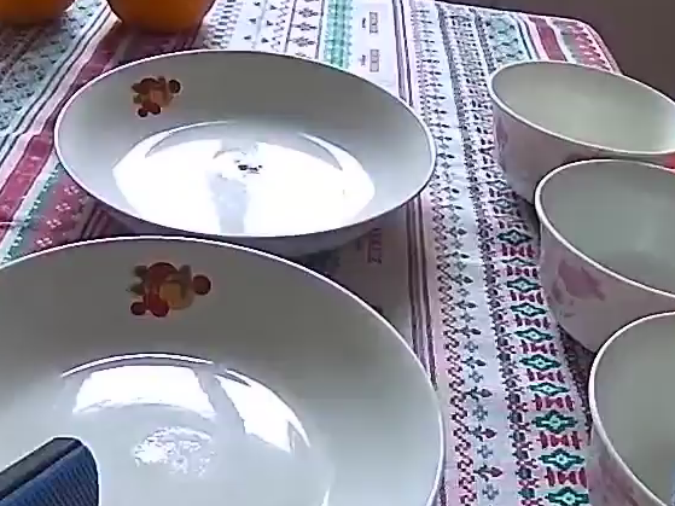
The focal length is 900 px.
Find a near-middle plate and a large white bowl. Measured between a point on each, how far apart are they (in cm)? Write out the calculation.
Near-middle plate: at (289, 155), depth ≈ 46.6 cm
Large white bowl: at (255, 422), depth ≈ 30.5 cm
Offset across the image ≈ 10.8 cm
Depth offset = 46.6 - 30.5 = 16.1 cm
Total distance = √(offset across the image² + depth offset²) = √(10.8² + 16.1²) = 19.4 cm
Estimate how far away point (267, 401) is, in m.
0.31
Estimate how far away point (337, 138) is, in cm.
47.5
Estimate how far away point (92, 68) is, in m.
0.53
